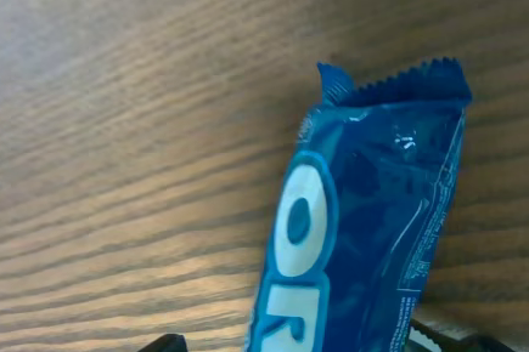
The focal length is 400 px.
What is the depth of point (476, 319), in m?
0.127
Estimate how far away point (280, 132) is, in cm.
14.6
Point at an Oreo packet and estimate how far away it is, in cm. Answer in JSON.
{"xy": [358, 240], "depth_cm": 9.8}
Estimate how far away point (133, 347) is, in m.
0.167
